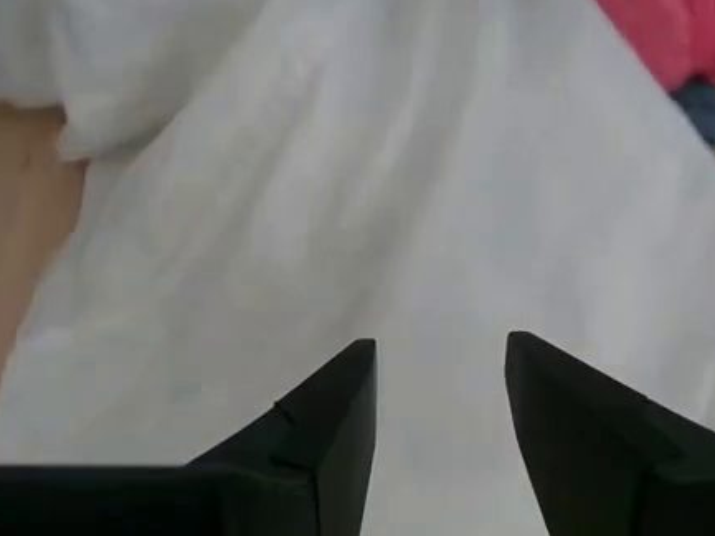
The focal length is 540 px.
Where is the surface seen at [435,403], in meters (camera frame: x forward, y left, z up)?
(0.249, -0.037, -0.064)

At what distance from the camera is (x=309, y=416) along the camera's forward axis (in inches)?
2.77

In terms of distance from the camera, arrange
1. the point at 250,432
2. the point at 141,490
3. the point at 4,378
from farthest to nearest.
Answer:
the point at 4,378, the point at 250,432, the point at 141,490

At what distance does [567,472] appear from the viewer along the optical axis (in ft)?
0.251

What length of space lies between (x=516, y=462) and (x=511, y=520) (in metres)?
0.027

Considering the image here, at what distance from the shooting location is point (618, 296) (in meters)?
0.250

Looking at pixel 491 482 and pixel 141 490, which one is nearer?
pixel 141 490

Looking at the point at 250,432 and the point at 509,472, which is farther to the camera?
the point at 509,472

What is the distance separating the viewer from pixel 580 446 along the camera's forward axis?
0.237 feet

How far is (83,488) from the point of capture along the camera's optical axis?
3.5cm

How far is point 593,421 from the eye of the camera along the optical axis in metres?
0.068

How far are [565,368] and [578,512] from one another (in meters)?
0.022

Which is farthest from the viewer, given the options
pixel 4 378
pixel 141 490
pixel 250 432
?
pixel 4 378

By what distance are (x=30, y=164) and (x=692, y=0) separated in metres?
0.333

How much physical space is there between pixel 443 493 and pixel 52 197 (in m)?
0.231

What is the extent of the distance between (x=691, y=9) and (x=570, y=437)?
0.897ft

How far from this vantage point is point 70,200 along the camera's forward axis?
26.1 centimetres

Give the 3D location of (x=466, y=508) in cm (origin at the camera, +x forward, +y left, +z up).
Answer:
(24.6, -5.1, -11.3)

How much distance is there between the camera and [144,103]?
27.2 centimetres

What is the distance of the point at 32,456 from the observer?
0.238 m

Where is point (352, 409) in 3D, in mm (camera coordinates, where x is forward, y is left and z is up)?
(79, 1, -21)
